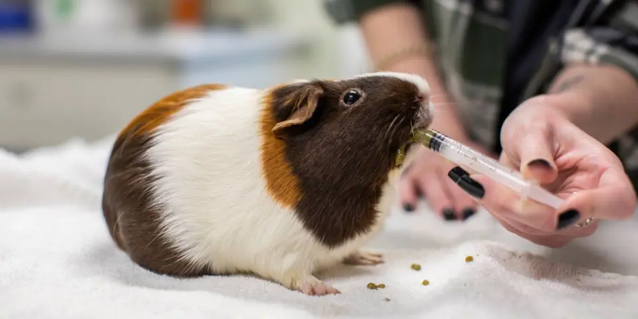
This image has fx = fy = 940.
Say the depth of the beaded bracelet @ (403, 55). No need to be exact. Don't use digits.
nine hundred thirteen millimetres
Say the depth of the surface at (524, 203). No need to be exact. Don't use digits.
five hundred thirty-five millimetres
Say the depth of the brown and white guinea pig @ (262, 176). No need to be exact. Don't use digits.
five hundred seventy-one millimetres
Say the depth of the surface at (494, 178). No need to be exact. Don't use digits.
five hundred fifty-one millimetres
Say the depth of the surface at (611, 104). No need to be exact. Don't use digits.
seven hundred fifty-two millimetres
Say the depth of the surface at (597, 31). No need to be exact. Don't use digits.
eight hundred twenty-three millimetres
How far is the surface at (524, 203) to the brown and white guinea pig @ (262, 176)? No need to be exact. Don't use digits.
one hundred fifty-six millimetres
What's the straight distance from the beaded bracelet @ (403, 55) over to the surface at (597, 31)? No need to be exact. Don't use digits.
one hundred eighty-five millimetres
